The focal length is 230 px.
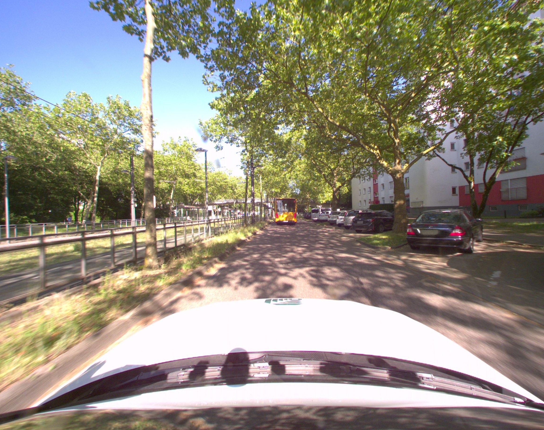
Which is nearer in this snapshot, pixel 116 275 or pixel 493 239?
pixel 116 275

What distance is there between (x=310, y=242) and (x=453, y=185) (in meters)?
26.4

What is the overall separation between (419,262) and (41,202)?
48842mm

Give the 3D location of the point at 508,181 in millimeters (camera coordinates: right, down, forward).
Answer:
(23697, -3324, 21882)

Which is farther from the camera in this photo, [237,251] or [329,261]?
[237,251]

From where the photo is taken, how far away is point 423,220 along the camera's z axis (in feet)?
24.9

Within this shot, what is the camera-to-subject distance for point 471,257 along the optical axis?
6.47m

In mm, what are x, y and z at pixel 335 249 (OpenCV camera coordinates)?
(2561, 1366, 9067)

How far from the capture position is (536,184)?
64.0 feet

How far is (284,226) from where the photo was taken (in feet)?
83.6

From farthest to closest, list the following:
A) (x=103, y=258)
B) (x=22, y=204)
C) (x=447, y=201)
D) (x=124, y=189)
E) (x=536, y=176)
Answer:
(x=124, y=189) → (x=22, y=204) → (x=447, y=201) → (x=536, y=176) → (x=103, y=258)

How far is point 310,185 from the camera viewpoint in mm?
45623

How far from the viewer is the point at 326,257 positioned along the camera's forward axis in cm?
749

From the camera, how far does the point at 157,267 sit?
5.42 metres

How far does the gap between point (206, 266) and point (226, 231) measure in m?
7.92

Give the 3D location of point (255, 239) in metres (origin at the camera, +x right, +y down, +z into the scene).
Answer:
(-0.87, 1.35, 12.99)

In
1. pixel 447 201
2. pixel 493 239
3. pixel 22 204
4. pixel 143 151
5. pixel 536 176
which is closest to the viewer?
pixel 143 151

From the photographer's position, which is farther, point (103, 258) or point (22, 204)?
point (22, 204)

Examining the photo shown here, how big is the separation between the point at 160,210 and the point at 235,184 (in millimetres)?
37526

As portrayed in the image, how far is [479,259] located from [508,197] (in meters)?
24.0

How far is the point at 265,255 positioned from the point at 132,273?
161 inches

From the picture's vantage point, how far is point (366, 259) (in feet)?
23.0

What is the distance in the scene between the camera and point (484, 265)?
553cm
